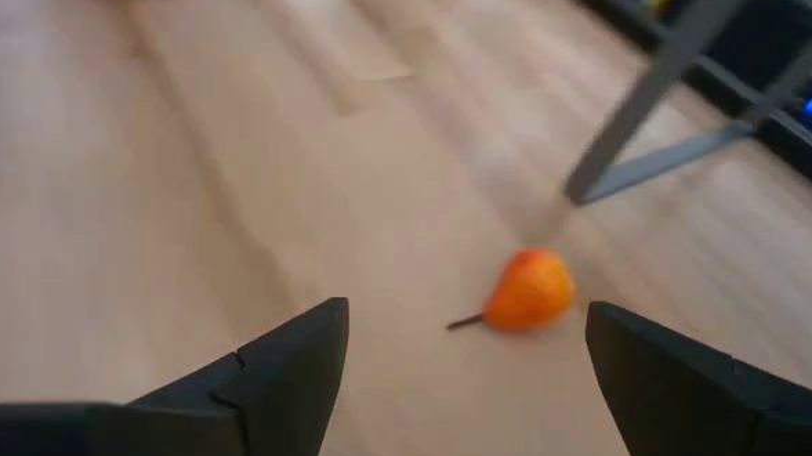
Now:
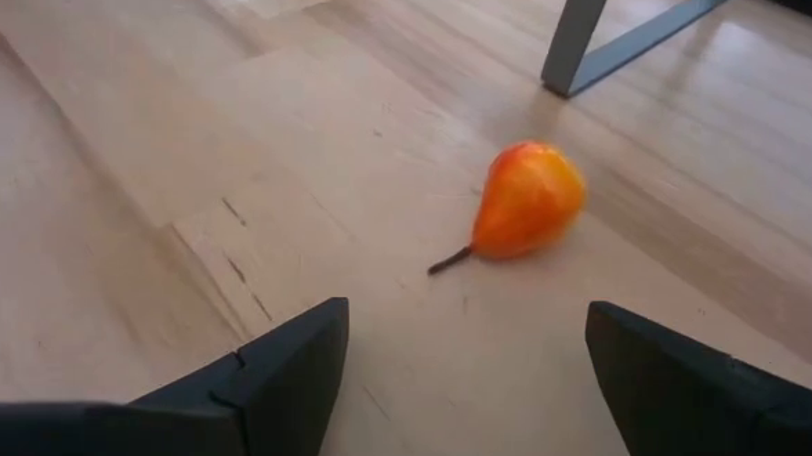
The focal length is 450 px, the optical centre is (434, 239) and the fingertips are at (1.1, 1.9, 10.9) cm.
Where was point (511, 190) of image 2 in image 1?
[520, 282]
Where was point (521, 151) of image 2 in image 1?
[532, 255]
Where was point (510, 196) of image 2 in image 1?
[518, 286]
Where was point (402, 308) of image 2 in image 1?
[423, 352]
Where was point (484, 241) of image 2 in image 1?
[493, 313]
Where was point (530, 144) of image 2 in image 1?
[540, 251]
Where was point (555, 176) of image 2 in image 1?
[554, 280]
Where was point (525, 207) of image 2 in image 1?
[528, 298]
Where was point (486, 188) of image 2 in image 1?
[501, 275]
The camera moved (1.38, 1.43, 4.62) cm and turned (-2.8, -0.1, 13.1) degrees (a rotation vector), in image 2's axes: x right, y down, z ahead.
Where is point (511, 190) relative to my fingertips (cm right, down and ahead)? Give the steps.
Same point in image 1: (520, 282)
Lens distortion: small
With the camera's turn undone = (520, 282) rotated by (2.8, 0.1, -13.1) degrees = (526, 239)
Shift in y = 239 - 190 = 49 px
Pixels from centre = 239 - 239 = 0 px
Depth = (focal length * move down - pixels from centre * move ahead) / shift = (450 * 1.43 - 0 * 4.62) / 49 = (643.5 - 0) / 49 = 643.5 / 49 = 13.1 cm
Right of the camera = (x - centre x) * depth / focal length = (511 - 434) * 13.1 / 450 = 2.2 cm
Down from the camera = (y - centre y) * depth / focal length = (190 - 239) * 13.1 / 450 = -1.4 cm
Offset = (right, down, depth) - fingertips = (2.2, -1.4, 13.1) - (1.1, 1.9, 10.9) = (1.1, -3.3, 2.2) cm
Between the fingers? no
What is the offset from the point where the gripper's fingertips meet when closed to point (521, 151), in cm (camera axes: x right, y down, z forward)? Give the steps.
Same point in image 1: (532, 255)
Lens distortion: small
With the camera's turn undone = (532, 255) rotated by (2.8, 0.1, -13.1) degrees = (531, 210)
Shift in y = 210 - 151 = 59 px
Pixels from centre = 210 - 239 = -29 px
Depth = (focal length * move down - pixels from centre * move ahead) / shift = (450 * 1.43 - (-29) * 4.62) / 59 = (643.5 - (-133.98)) / 59 = 777.48 / 59 = 13.2 cm
Right of the camera = (x - centre x) * depth / focal length = (521 - 434) * 13.2 / 450 = 2.6 cm
Down from the camera = (y - centre y) * depth / focal length = (151 - 239) * 13.2 / 450 = -2.6 cm
Offset = (right, down, depth) - fingertips = (2.6, -2.6, 13.2) - (1.1, 1.9, 10.9) = (1.5, -4.5, 2.3) cm
Between the fingers? no
